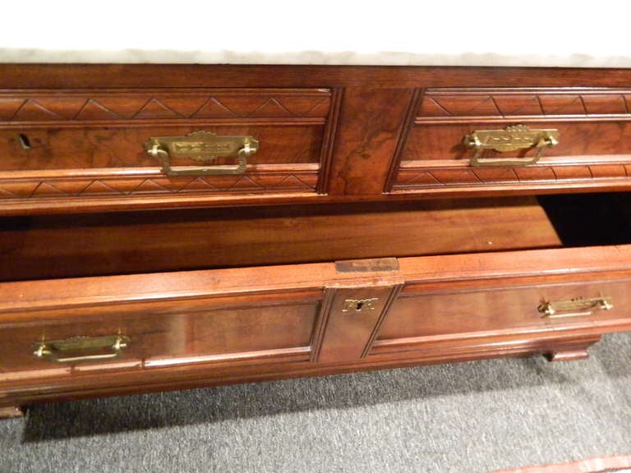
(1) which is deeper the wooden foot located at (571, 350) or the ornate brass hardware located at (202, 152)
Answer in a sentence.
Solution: That's the wooden foot.
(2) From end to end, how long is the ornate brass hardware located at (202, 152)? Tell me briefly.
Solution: About 11.3 cm.
